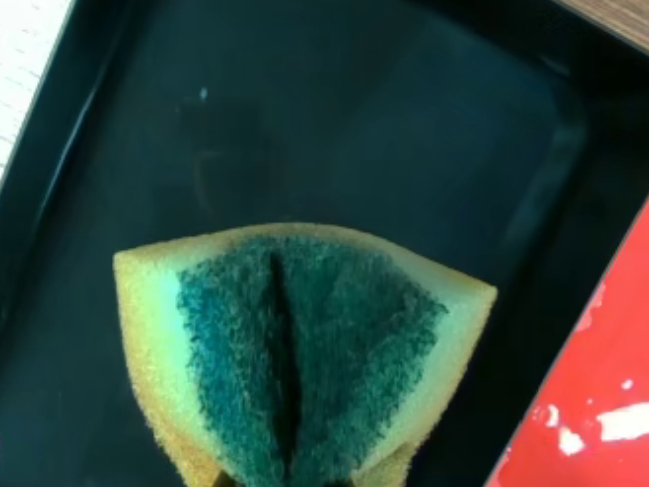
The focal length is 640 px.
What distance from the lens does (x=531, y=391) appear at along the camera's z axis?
9.01 inches

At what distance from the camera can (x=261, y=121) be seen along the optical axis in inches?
9.07

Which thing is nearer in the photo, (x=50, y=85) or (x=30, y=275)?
(x=50, y=85)

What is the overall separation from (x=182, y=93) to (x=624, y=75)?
149mm

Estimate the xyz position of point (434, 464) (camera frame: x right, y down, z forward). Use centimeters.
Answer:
(4.4, 8.9, 25.7)

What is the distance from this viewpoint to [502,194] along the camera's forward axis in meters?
0.249

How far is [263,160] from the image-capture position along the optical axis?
233mm

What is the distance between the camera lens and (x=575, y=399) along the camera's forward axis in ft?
0.886

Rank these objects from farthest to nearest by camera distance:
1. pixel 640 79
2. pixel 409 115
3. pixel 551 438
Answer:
pixel 551 438
pixel 409 115
pixel 640 79

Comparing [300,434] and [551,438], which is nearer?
[300,434]

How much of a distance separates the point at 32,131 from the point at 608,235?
0.630ft

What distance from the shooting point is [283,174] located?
0.771 feet

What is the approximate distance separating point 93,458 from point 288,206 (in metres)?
0.126

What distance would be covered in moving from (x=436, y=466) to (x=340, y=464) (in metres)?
0.191

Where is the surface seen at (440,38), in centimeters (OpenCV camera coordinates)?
(4.1, -7.3, 23.4)

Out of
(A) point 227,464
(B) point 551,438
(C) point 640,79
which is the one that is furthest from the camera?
(B) point 551,438

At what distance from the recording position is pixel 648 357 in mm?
271

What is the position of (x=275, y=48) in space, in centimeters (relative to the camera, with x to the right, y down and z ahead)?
(-1.8, -6.8, 22.7)

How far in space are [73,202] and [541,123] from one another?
175 millimetres

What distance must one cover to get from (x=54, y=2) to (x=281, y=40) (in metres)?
0.078

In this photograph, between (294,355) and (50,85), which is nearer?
(294,355)

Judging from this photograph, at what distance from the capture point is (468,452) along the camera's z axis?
0.798ft

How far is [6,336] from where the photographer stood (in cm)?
23.0
